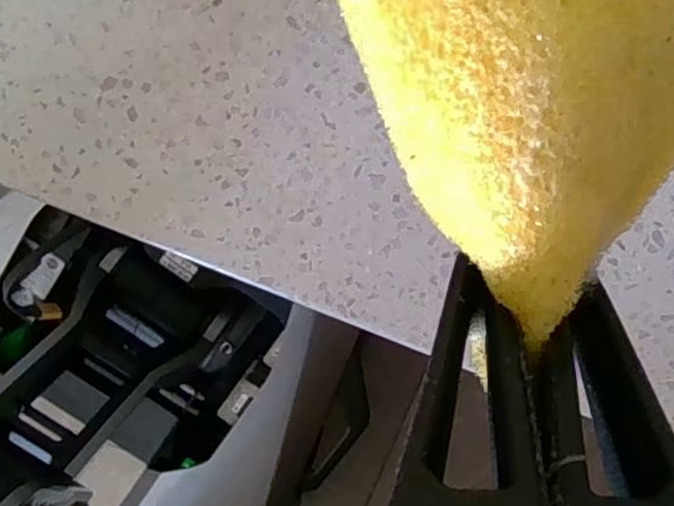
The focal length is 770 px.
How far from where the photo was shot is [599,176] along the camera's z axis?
9.2 centimetres

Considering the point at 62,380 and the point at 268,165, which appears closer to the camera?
the point at 268,165

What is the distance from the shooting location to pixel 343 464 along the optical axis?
1.149 metres

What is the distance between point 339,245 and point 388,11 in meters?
0.159

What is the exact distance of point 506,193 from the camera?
9.4 cm

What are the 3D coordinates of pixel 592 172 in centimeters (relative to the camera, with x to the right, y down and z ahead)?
(3.1, -1.0, 9.2)

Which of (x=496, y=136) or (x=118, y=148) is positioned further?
(x=118, y=148)

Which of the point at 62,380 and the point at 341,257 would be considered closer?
the point at 341,257

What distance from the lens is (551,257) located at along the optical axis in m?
0.096

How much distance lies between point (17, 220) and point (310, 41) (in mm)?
832

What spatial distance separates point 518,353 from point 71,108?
0.642 feet

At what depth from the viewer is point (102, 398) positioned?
2.997ft

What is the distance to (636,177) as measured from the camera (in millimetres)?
94

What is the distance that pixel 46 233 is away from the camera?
991mm

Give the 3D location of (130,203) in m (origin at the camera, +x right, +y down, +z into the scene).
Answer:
(-0.064, -0.015, 0.257)

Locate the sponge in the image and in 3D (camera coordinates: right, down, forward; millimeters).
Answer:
[552,40], at (25, -24, 86)

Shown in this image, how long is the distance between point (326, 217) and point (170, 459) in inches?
35.95

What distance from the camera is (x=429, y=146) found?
9.6 centimetres
